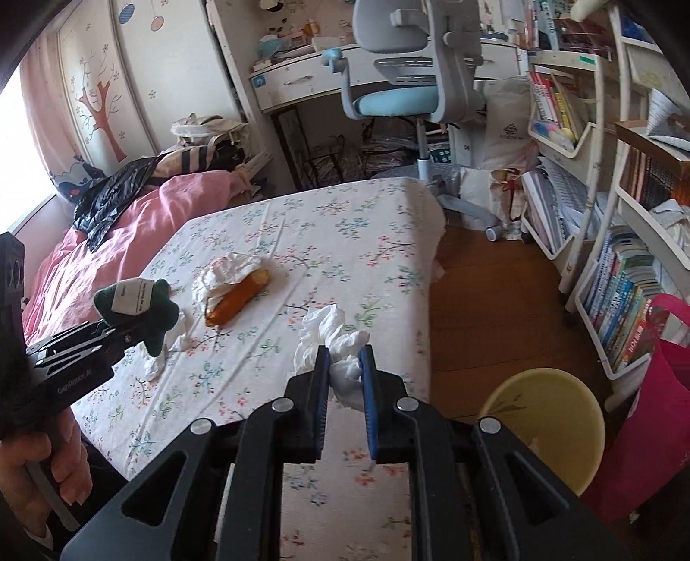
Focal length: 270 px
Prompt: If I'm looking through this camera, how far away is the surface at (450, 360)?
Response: 62.5 cm

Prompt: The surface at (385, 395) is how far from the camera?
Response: 8.2 cm

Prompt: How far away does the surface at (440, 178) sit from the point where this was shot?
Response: 87.0 cm

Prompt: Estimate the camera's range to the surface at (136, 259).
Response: 44.2 cm

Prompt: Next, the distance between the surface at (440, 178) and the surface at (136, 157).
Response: 162.5 cm

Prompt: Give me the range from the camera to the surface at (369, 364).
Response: 9.9 cm

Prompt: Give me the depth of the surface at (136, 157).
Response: 104.5 cm

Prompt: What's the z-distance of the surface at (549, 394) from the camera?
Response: 30.7 cm

